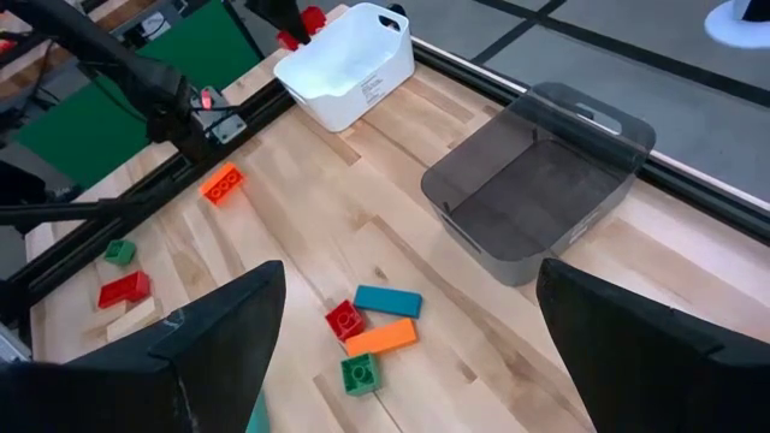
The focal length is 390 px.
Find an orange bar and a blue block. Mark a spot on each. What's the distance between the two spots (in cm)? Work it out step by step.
Orange bar: pixel (394, 336), depth ≈ 39.7 cm
Blue block: pixel (391, 301), depth ≈ 41.9 cm
Offset in the image plane ≈ 3.1 cm
Depth offset = 41.9 - 39.7 = 2.2 cm
Distance = √(offset in the image plane² + depth offset²) = √(3.1² + 2.2²) = 3.8 cm
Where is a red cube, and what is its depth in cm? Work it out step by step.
Location: (345, 320)
Edges: (335, 308), (355, 335)
Span in the image = √((355 - 335)² + (335 - 308)²) = 34 px
True span ≈ 3.7 cm
Distance = focal length · true span / span in the image = 390 · 3.7 / 34 = 42.4 cm
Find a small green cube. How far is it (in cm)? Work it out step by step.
Location: (359, 367)
Edges: (355, 357), (365, 392)
Span in the image = √((365 - 355)² + (392 - 357)²) = 36 px
True span ≈ 3.4 cm
Distance = focal length · true span / span in the image = 390 · 3.4 / 36 = 36.8 cm
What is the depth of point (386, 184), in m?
0.523
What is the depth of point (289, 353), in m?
0.436
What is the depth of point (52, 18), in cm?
45.8
